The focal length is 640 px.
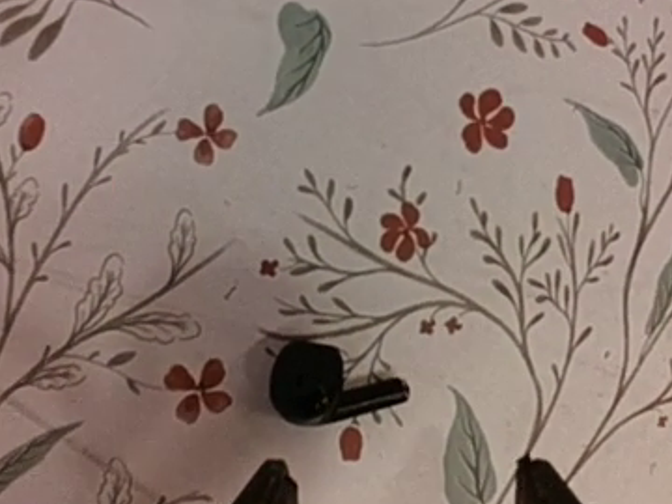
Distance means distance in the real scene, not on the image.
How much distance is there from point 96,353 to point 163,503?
0.115 ft

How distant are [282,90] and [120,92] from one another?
36 mm

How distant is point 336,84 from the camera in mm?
143

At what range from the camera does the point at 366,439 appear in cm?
14.2

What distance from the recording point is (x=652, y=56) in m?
0.170

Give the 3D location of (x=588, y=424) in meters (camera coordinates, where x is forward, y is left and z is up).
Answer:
(0.158, -0.066, -0.048)

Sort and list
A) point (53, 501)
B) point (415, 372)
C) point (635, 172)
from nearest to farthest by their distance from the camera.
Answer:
1. point (53, 501)
2. point (415, 372)
3. point (635, 172)

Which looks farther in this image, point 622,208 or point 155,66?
point 622,208

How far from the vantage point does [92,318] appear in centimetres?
12.7

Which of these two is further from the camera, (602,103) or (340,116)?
(602,103)

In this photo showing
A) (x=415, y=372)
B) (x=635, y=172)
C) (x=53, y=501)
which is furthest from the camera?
(x=635, y=172)

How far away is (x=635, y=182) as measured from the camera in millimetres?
165

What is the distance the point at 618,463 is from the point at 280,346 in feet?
0.331

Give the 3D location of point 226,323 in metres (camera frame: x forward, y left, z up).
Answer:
(0.135, 0.023, -0.015)

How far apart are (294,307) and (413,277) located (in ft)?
0.094

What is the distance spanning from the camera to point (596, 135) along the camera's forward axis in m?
0.162

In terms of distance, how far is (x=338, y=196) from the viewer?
142 millimetres

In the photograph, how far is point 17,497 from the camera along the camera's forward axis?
0.121 m

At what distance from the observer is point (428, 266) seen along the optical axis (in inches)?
5.80

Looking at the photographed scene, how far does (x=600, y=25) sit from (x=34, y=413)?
0.177 meters

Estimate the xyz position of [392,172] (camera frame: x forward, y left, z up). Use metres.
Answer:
(0.146, -0.013, 0.018)

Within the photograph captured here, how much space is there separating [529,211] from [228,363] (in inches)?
3.22

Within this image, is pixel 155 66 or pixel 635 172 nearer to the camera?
pixel 155 66
